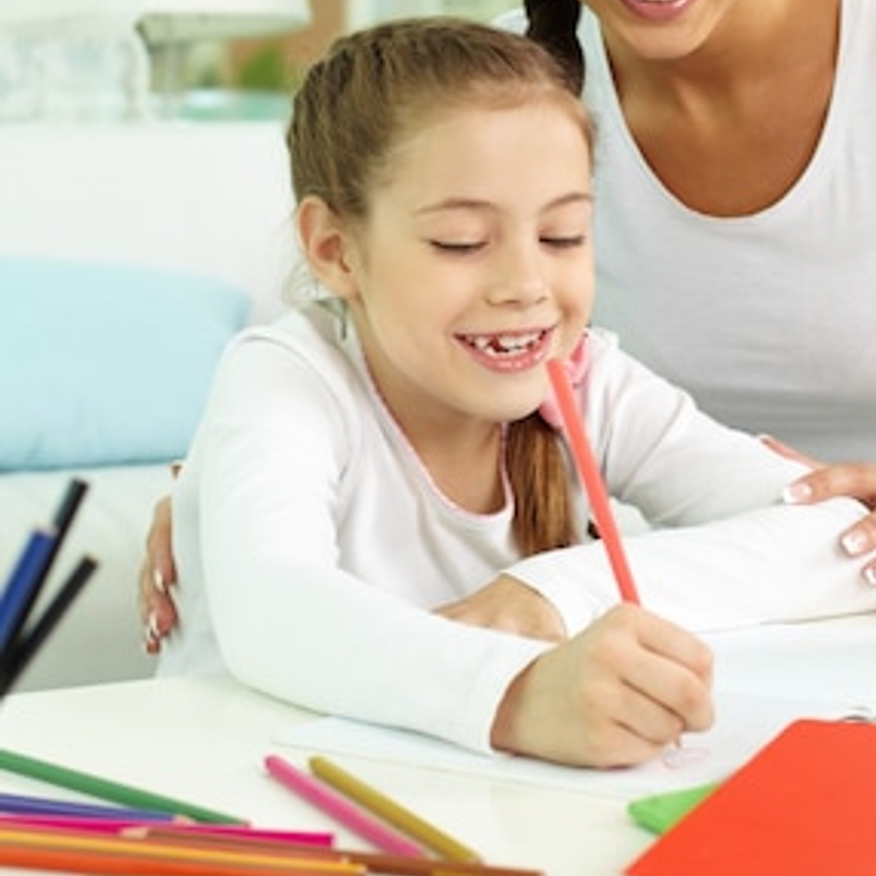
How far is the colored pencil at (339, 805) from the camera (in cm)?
77.5
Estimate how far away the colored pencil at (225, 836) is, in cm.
72.4
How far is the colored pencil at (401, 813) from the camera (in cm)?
76.1
